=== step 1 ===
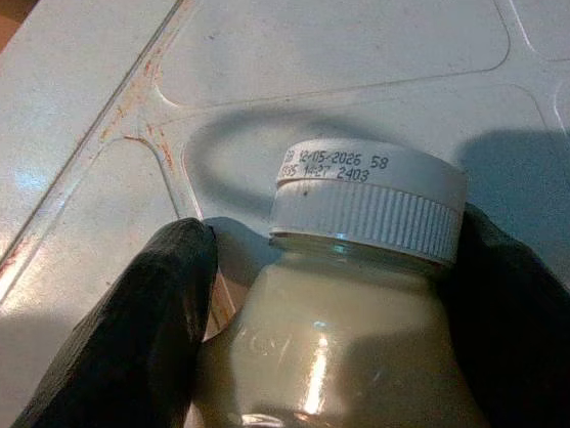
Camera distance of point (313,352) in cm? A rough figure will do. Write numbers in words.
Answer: Seven centimetres.
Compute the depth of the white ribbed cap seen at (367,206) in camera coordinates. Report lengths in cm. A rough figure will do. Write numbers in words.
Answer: Seven centimetres.
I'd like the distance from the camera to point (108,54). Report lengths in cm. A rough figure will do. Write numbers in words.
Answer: Eleven centimetres.
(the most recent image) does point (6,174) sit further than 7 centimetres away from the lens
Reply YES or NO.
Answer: YES.
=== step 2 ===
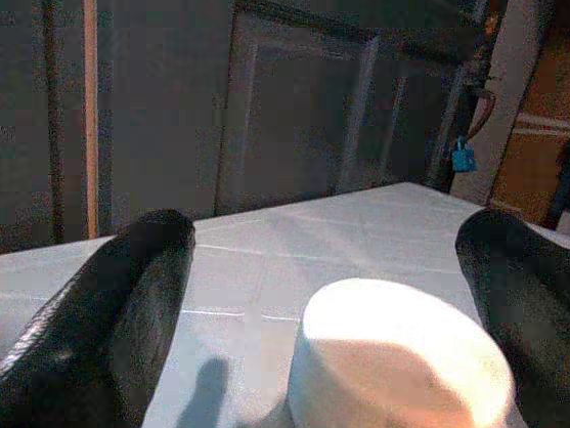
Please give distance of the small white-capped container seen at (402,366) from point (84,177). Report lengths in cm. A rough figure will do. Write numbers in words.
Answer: Thirty-nine centimetres.
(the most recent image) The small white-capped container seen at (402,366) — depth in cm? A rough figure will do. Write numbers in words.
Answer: Seven centimetres.
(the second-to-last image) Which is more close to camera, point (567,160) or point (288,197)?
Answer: Point (288,197).
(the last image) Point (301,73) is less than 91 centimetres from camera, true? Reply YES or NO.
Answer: YES.
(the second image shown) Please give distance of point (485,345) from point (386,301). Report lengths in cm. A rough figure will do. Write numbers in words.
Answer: Two centimetres.
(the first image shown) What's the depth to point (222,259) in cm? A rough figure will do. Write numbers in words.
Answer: Ten centimetres.
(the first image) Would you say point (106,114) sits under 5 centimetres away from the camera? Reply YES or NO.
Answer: NO.
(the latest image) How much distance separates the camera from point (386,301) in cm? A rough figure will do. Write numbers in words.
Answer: Eight centimetres.
